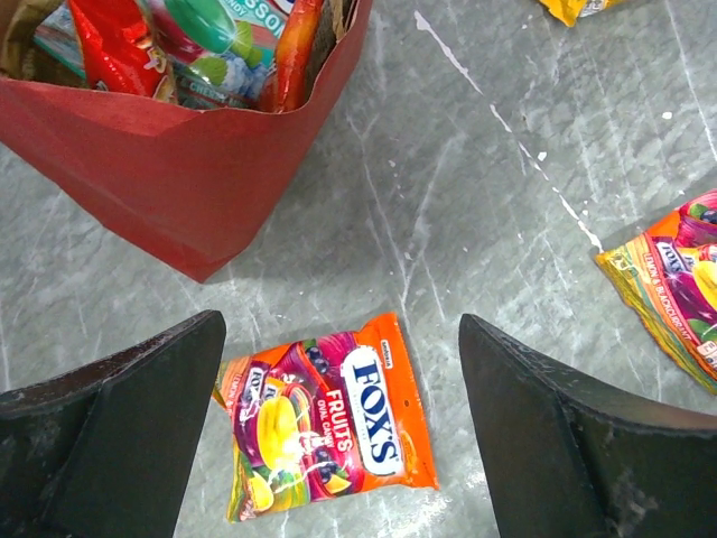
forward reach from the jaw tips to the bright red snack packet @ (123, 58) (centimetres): 13
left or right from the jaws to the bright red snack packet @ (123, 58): left
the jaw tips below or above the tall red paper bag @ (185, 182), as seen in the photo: below
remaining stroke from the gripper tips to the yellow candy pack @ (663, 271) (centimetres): 13
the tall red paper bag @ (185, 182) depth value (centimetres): 18
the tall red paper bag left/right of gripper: left
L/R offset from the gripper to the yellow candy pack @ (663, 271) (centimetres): right: 23
